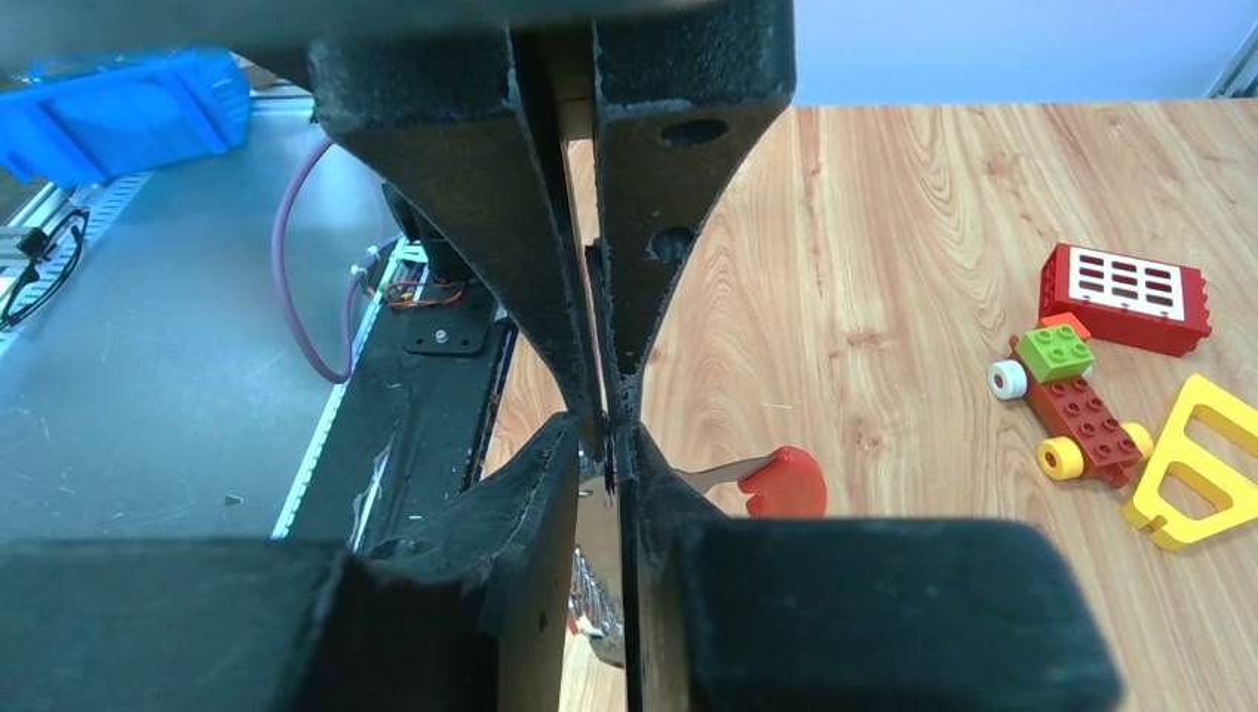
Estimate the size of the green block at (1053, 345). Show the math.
Actual size ≈ 3.6 cm
Edges: (1050, 326), (1060, 379)
Size in the image = √((1060 - 1050)² + (379 - 326)²) = 54 px
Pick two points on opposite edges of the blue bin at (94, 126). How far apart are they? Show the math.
Actual size ≈ 11.6 cm
Edges: (112, 69), (135, 171)
Size in the image = √((135 - 112)² + (171 - 69)²) = 105 px
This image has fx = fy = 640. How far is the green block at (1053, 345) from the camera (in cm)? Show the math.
Depth = focal length · actual size / size in the image = 640 · 3.6 / 54 = 42.7 cm
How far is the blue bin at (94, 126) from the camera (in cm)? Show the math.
Depth = focal length · actual size / size in the image = 640 · 11.6 / 105 = 70.7 cm
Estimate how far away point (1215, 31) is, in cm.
64.3
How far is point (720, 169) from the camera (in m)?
0.085
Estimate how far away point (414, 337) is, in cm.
54.1
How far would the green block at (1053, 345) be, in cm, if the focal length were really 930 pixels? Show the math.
Depth = focal length · actual size / size in the image = 930 · 3.6 / 54 = 62.0 cm
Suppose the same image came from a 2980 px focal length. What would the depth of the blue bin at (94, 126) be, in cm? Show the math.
Depth = focal length · actual size / size in the image = 2980 · 11.6 / 105 = 329.2 cm
